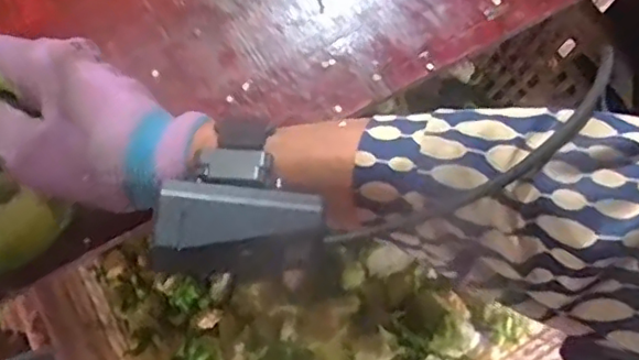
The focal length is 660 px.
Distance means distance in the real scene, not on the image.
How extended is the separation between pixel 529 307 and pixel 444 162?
79mm

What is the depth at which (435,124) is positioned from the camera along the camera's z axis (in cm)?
29.1

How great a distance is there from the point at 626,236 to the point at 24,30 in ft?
1.145

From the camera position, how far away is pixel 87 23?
398mm

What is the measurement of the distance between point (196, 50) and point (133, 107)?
0.316 feet

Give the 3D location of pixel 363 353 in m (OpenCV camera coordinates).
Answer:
(0.034, 0.139, 0.563)

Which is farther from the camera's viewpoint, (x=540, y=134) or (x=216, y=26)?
(x=216, y=26)

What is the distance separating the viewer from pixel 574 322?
1.015ft

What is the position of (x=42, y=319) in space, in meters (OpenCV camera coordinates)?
(-0.234, 0.116, 0.562)

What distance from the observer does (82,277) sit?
58.3 cm

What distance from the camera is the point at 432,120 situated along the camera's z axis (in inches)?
11.52

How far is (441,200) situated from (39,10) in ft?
0.922

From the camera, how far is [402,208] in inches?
11.36

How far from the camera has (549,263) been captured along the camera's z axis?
284 mm

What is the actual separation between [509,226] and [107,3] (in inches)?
10.85

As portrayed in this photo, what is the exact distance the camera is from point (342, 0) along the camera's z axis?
1.345 ft

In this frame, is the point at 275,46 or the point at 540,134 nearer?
the point at 540,134

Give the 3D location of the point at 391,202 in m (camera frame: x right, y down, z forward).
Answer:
(0.030, 0.008, 0.289)

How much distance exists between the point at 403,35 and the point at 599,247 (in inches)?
7.46

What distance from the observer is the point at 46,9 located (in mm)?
401
